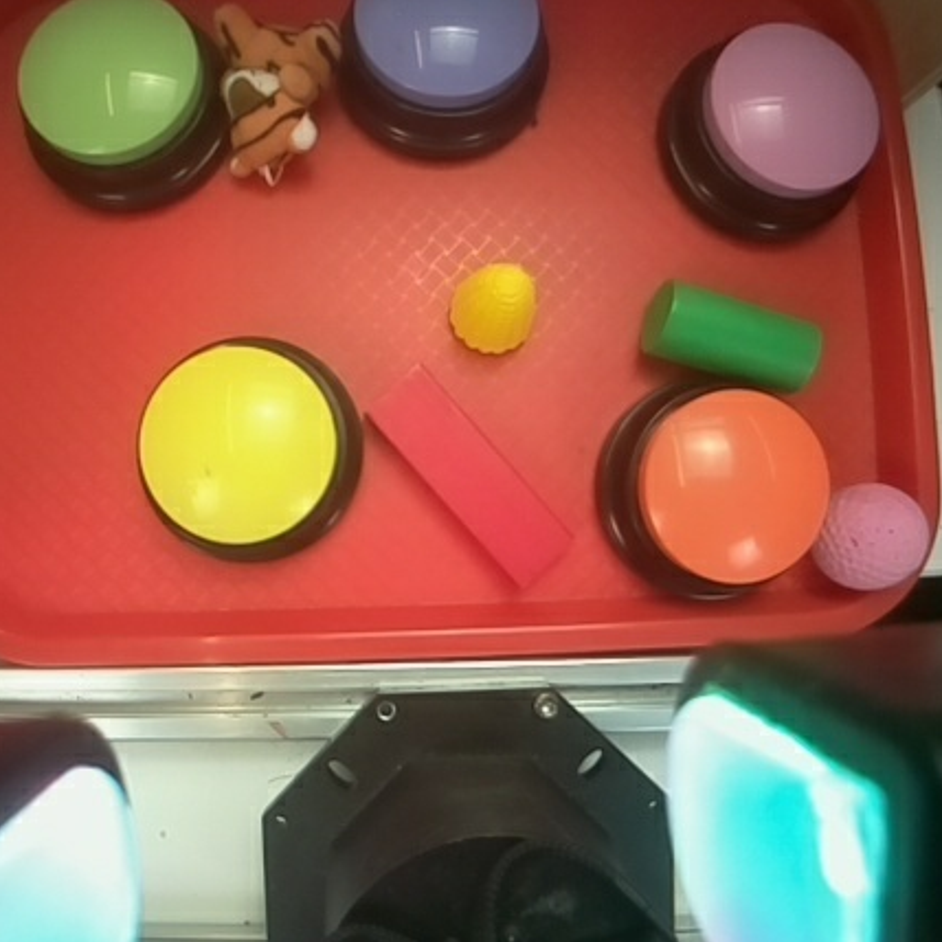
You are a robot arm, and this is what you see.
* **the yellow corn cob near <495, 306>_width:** 3 cm
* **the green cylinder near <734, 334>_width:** 3 cm
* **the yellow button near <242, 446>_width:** 8 cm
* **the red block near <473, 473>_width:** 3 cm
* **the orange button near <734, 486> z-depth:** 26 cm
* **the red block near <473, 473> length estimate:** 9 cm
